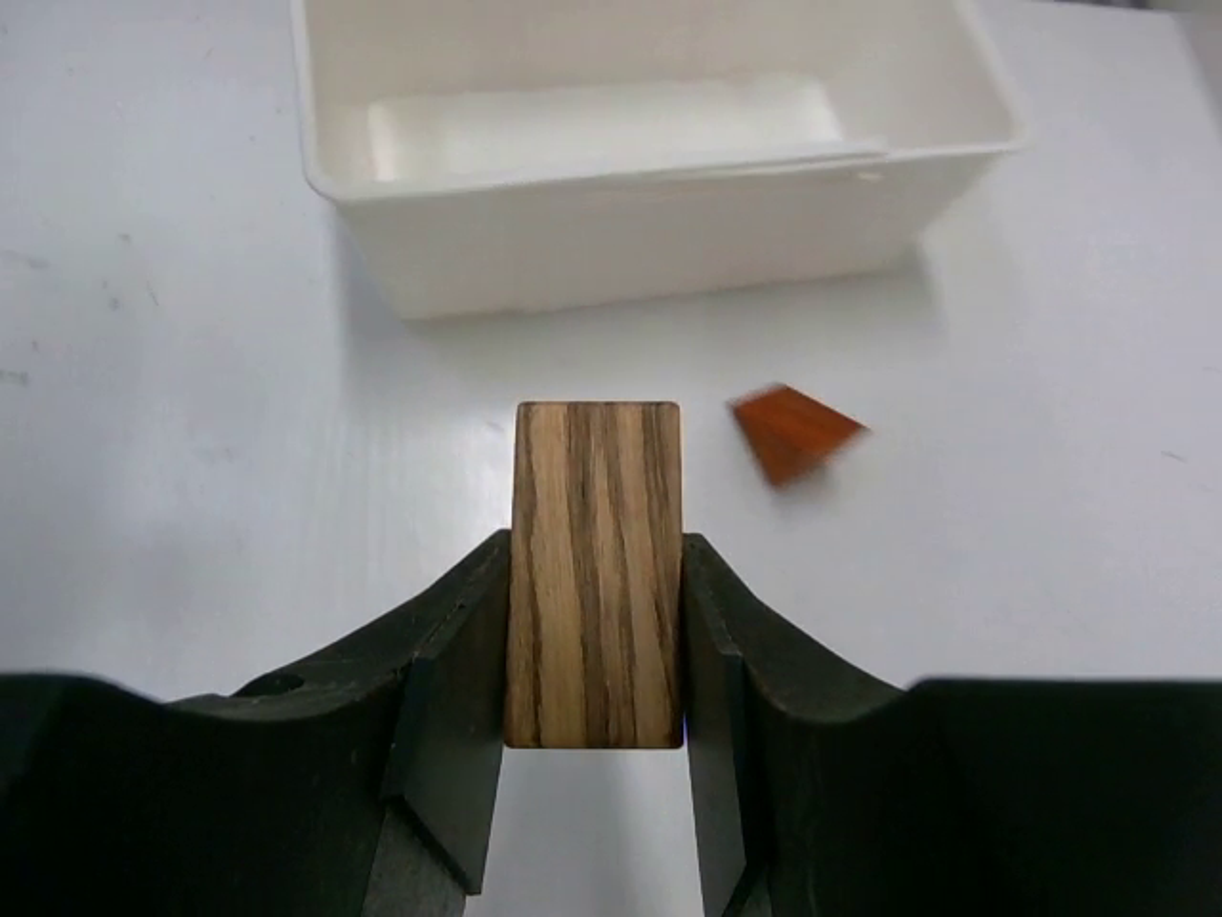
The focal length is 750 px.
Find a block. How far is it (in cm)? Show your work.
Pixel: (596, 545)
Edges: (592, 404), (592, 747)
Span in the image = 747 - 404 = 343 px
Actual span ~ 5.9 cm
Distance from the camera = focal length * actual span / span in the image = 750 * 5.9 / 343 = 12.9 cm
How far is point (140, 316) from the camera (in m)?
0.307
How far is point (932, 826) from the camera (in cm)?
3.4
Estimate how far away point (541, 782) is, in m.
0.267
